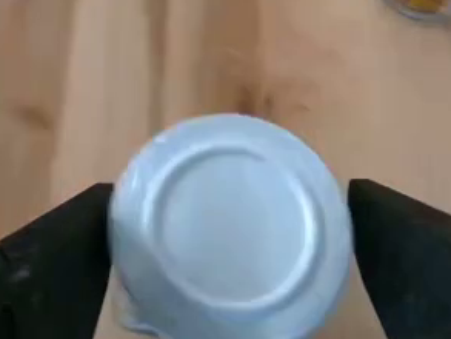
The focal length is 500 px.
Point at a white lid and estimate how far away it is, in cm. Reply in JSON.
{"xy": [230, 221], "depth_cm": 9.0}
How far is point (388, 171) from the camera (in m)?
0.210
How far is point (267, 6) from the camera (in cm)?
24.2
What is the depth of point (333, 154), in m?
0.212
